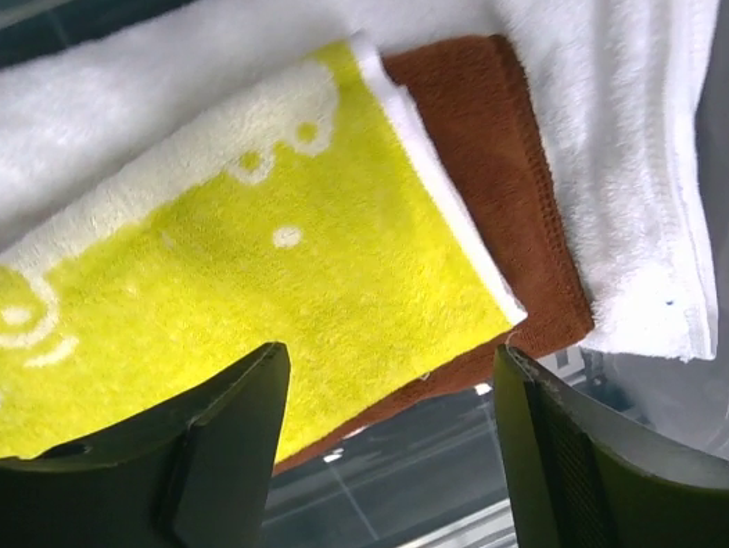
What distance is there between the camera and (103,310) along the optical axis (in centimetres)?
17.8

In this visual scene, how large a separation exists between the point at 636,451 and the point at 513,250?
0.497 feet

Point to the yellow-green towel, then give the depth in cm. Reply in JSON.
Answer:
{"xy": [203, 290], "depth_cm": 18.5}

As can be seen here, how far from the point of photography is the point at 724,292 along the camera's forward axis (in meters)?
0.22

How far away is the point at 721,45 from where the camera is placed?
0.577 ft

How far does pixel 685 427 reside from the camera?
0.29m

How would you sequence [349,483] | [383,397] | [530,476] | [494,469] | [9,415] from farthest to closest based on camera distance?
[494,469] > [349,483] > [383,397] > [9,415] > [530,476]

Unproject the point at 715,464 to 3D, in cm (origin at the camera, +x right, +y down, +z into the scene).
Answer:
(4.7, 2.6, 6.9)

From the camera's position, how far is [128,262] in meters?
0.17

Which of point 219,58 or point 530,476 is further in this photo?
point 219,58

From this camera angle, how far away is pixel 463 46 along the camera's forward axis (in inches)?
6.97

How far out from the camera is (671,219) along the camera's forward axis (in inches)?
7.11

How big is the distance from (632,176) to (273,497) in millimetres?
282

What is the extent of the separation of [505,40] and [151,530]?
0.17 meters

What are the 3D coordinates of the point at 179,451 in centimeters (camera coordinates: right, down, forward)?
(-2.6, 2.5, 7.8)

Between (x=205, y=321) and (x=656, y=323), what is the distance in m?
0.18

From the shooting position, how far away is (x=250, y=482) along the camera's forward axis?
114 mm

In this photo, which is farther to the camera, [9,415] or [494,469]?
[494,469]
